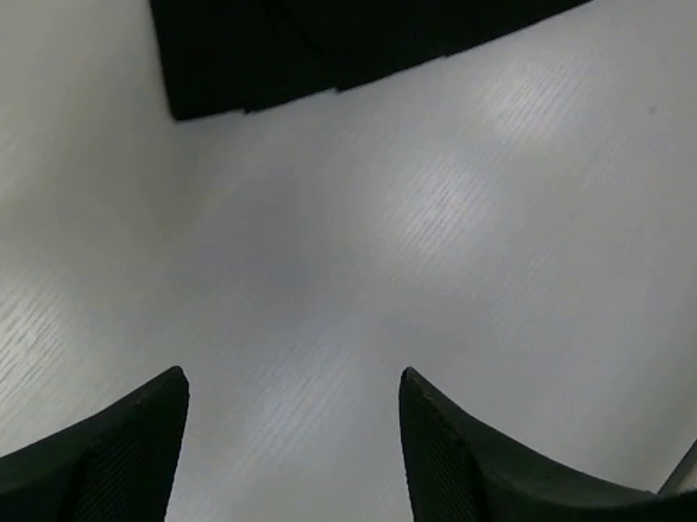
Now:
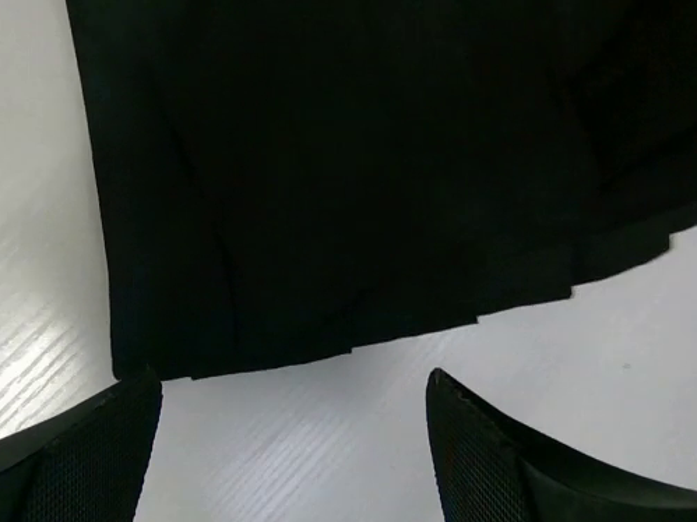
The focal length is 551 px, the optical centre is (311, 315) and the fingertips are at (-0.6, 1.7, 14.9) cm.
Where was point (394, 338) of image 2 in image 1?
[433, 59]
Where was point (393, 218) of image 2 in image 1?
out of view
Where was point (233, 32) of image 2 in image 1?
out of view
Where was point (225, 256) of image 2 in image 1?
out of view
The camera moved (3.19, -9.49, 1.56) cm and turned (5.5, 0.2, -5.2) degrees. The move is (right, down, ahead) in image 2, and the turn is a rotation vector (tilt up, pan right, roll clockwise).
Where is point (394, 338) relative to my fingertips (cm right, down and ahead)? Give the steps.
Same point in image 1: (433, 59)
Lens distortion: small
Corrected for the turn = (433, 59) rotated by (-5.5, -0.2, 5.2) degrees = (446, 132)
Parallax in y = 132 - 338 = -206 px
Pixels from centre = 132 - 315 = -183 px
Depth = (focal length * move down - pixels from centre * move ahead) / parallax = (551 * (-9.49) - (-183) * 1.56) / (-206) = (-5228.99 - (-285.48)) / (-206) = -4943.51 / (-206) = 24.0 cm
Right of the camera = (x - centre x) * depth / focal length = (394 - 311) * 24.0 / 551 = 3.6 cm
Down from the camera = (y - centre y) * depth / focal length = (338 - 315) * 24.0 / 551 = 1.0 cm
Offset = (right, down, depth) - fingertips = (3.6, 1.0, 24.0) - (-0.6, 1.7, 14.9) = (4.2, -0.7, 9.1) cm
Would closing now pinch that exact spot? no
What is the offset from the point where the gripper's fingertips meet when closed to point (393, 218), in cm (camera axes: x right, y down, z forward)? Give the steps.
Same point in image 1: out of view, so can't triangulate
Depth ≈ 22.2 cm
Right of the camera = (x - centre x) * depth / focal length = (393 - 311) * 22.2 / 551 = 3.3 cm
Down from the camera = (y - centre y) * depth / focal length = (218 - 315) * 22.2 / 551 = -3.9 cm
Offset = (right, down, depth) - fingertips = (3.3, -3.9, 22.2) - (-0.6, 1.7, 14.9) = (3.9, -5.6, 7.3) cm
Would closing now pinch that exact spot? no
